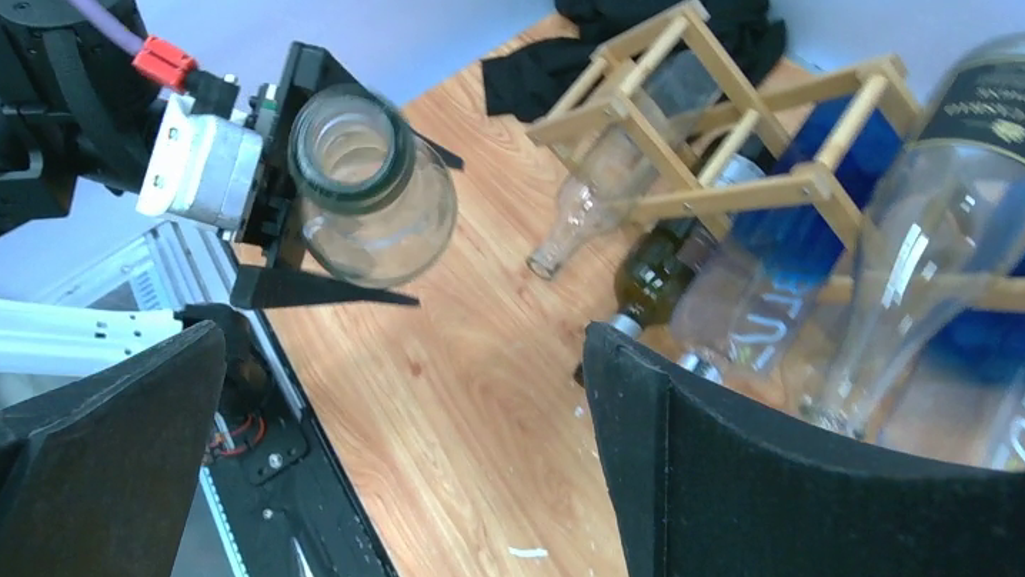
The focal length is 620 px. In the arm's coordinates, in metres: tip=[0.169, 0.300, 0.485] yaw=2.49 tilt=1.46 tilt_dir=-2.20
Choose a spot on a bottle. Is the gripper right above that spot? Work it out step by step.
Bottle: pixel (951, 210)
Going straight down, the gripper lands at: (536, 573)
Offset right in the image ≈ 0.269 m
Offset up in the image ≈ 0.151 m
Image right, in the arm's axes = (cos(yaw), sin(yaw)) = (cos(2.49), sin(2.49)) = (-0.795, 0.606)
Image up, in the arm's axes = (-sin(yaw), cos(yaw)) = (-0.606, -0.795)
Move = offset right × image right + offset up × image up = 0.269 × (-0.795, 0.606) + 0.151 × (-0.606, -0.795) = (-0.305, 0.043) m
New position = tip + move = (0.169, 0.300) + (-0.305, 0.043) = (-0.136, 0.343) m
Length of the move = √((-0.305)² + 0.043²) = 0.308 m
Lined up (within 0.02 m)? 0.308 ≥ 0.02, so no
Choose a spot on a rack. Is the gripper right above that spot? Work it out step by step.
Rack: pixel (598, 103)
Going straight down, the gripper lands at: (536, 573)
Offset right in the image ≈ 0.094 m
Offset up in the image ≈ 0.299 m
Image right, in the arm's axes = (cos(yaw), sin(yaw)) = (cos(2.49), sin(2.49)) = (-0.795, 0.606)
Image up, in the arm's axes = (-sin(yaw), cos(yaw)) = (-0.606, -0.795)
Move = offset right × image right + offset up × image up = 0.094 × (-0.795, 0.606) + 0.299 × (-0.606, -0.795) = (-0.256, -0.181) m
New position = tip + move = (0.169, 0.300) + (-0.256, -0.181) = (-0.087, 0.119) m
Length of the move = √((-0.256)² + (-0.181)²) = 0.314 m
Lined up (within 0.02 m)? 0.314 ≥ 0.02, so no
